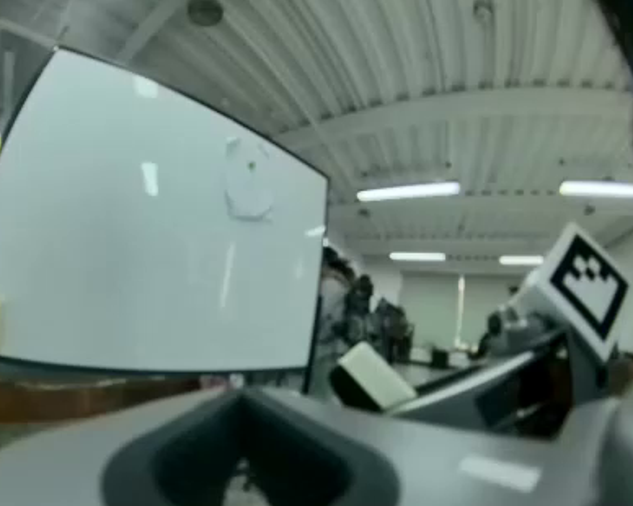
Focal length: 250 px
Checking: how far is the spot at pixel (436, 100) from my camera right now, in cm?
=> around 199.1 centimeters
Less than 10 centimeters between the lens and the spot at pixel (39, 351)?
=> no
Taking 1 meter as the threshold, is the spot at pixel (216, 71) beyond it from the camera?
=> yes
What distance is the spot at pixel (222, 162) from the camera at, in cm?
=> around 77.1 centimeters
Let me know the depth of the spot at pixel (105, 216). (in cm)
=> around 47.3 centimeters
